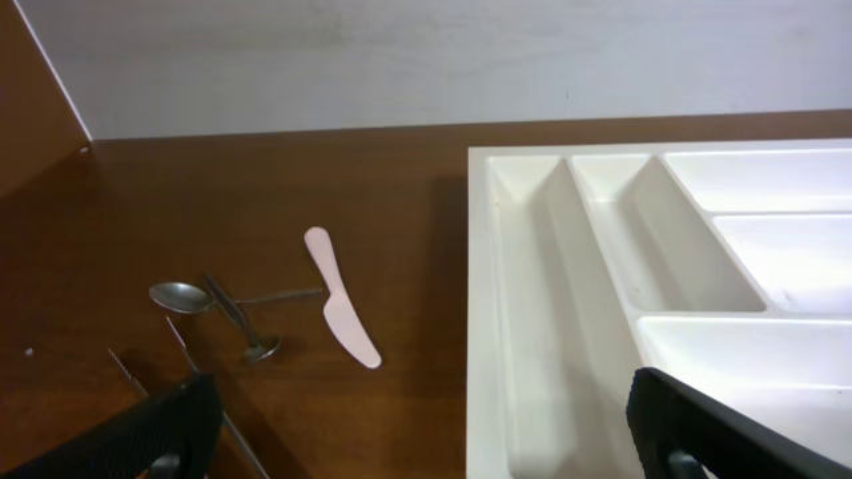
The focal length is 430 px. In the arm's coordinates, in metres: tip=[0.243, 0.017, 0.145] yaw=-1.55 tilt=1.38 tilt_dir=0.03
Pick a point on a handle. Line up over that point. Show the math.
Handle: pixel (317, 240)
Where the gripper would land: below the image
Offset right in the image ≈ -0.113 m
Offset up in the image ≈ 0.265 m
Image right, in the arm's axes = (cos(yaw), sin(yaw)) = (cos(-1.55), sin(-1.55)) = (0.021, -1.000)
Image up, in the arm's axes = (-sin(yaw), cos(yaw)) = (1.000, 0.021)
Move = offset right × image right + offset up × image up = -0.113 × (0.021, -1.000) + 0.265 × (1.000, 0.021) = (0.263, 0.119) m
New position = tip + move = (0.243, 0.017) + (0.263, 0.119) = (0.506, 0.136) m
Distance to move = √(0.263² + 0.119²) = 0.289 m
Lined up before the move (within 0.02 m)? 0.289 ≥ 0.02, so no
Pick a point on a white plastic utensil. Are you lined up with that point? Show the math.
White plastic utensil: pixel (341, 318)
Where the gripper would land: below the image
Offset right in the image ≈ -0.074 m
Offset up in the image ≈ 0.167 m
Image right, in the arm's axes = (cos(yaw), sin(yaw)) = (cos(-1.55), sin(-1.55)) = (0.021, -1.000)
Image up, in the arm's axes = (-sin(yaw), cos(yaw)) = (1.000, 0.021)
Move = offset right × image right + offset up × image up = -0.074 × (0.021, -1.000) + 0.167 × (1.000, 0.021) = (0.165, 0.078) m
New position = tip + move = (0.243, 0.017) + (0.165, 0.078) = (0.408, 0.095) m
Distance to move = √(0.165² + 0.078²) = 0.183 m
Lined up (within 0.02 m)? 0.183 ≥ 0.02, so no
